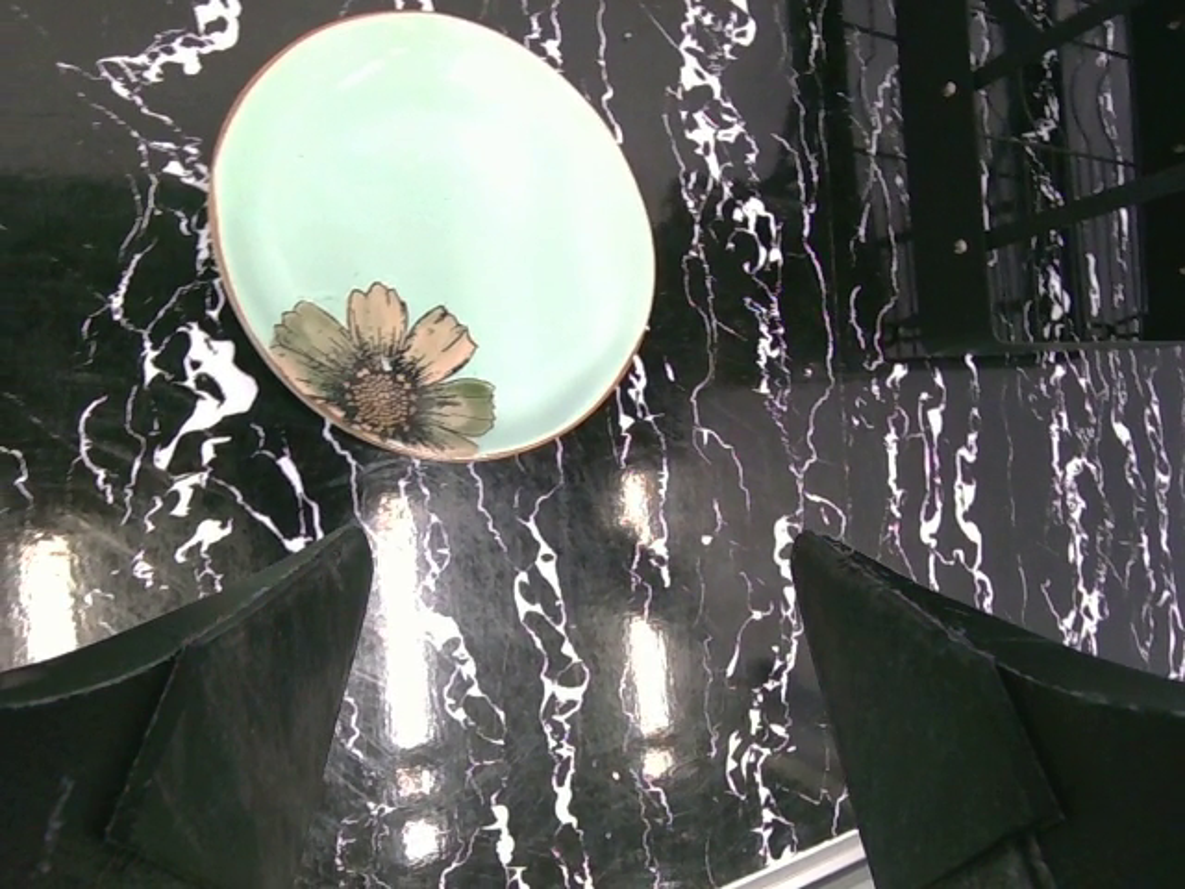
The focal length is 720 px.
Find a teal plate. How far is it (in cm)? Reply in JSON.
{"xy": [430, 226], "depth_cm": 32.7}
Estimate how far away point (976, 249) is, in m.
0.422
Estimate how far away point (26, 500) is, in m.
0.261
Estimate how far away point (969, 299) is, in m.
0.429
